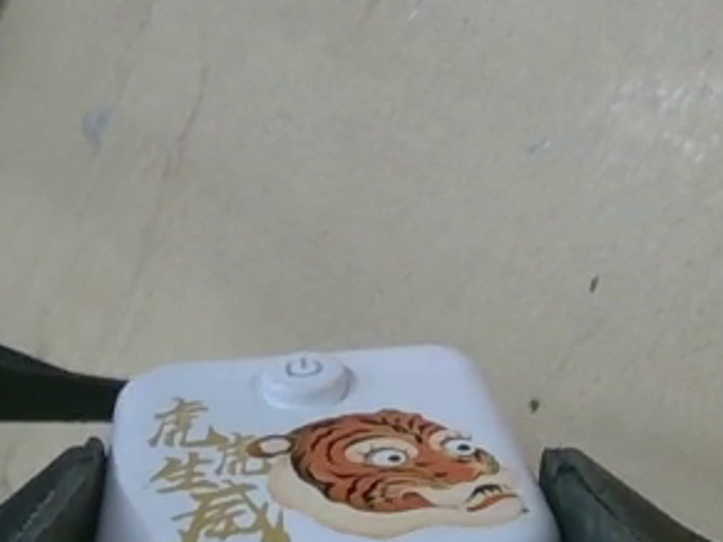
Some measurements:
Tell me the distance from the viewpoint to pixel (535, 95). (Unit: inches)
10.2in
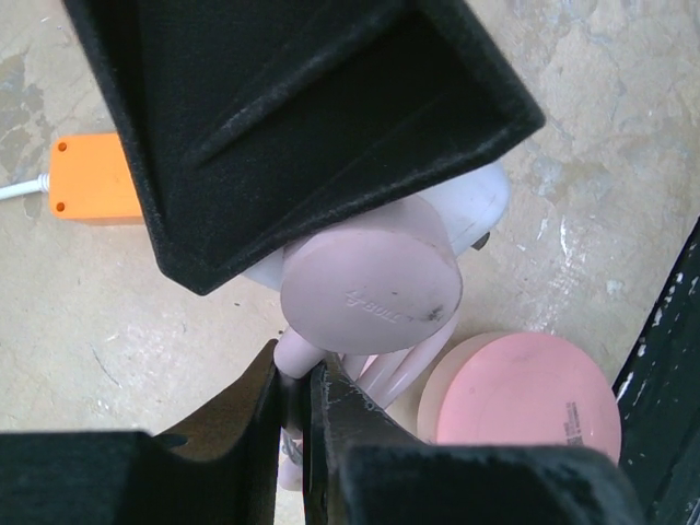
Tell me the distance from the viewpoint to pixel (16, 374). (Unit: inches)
11.4in
